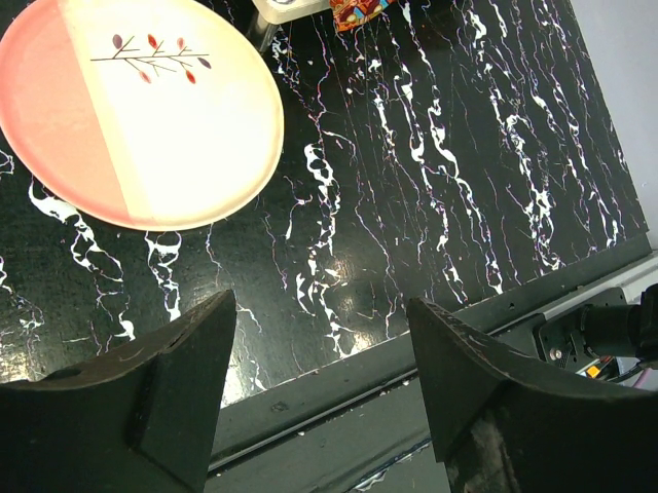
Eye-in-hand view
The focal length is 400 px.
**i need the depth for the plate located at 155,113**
31.8 cm

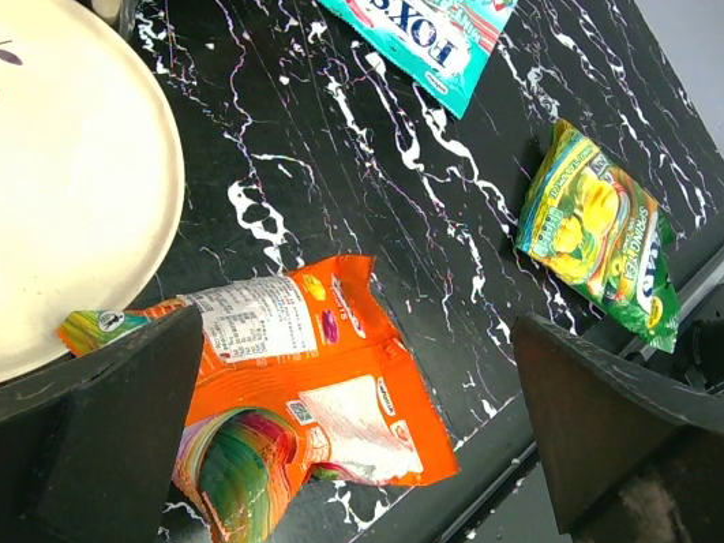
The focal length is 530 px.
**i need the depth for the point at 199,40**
31.7 cm

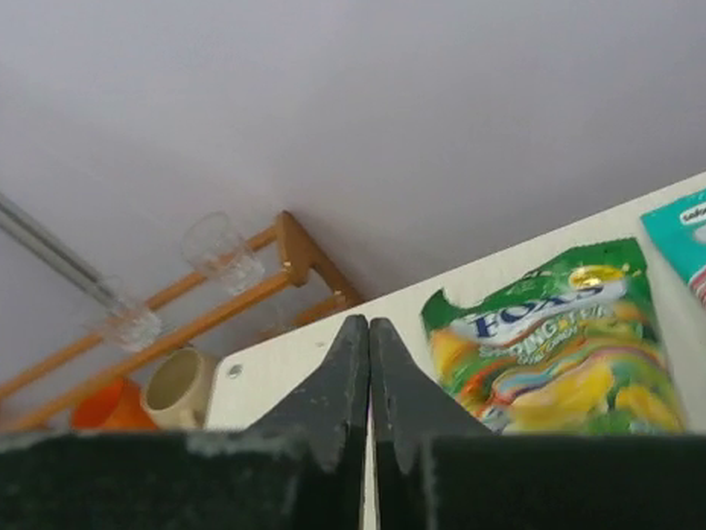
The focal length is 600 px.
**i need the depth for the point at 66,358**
73.5 cm

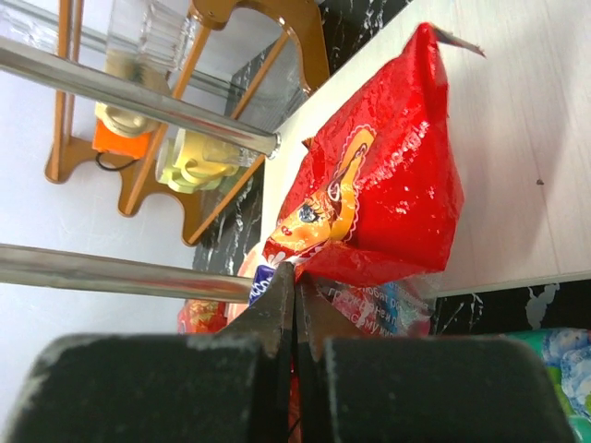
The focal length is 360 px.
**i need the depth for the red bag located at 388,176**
11.4 cm

